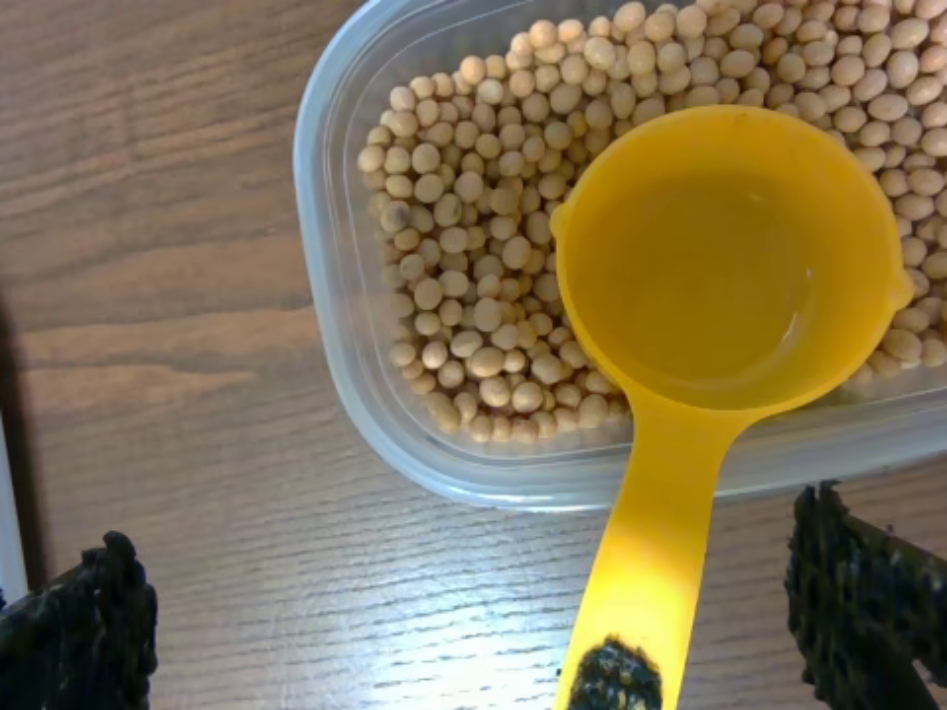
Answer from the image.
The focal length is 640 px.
the yellow scoop seen at (736, 284) offset from gripper (L/R) (cm): right by 6.6
tool tip to the yellow scoop seen at (736, 284) along axis (cm): 6.7
Wrist camera up/down from the gripper's centerline toward the yellow scoop seen at (736, 284): up
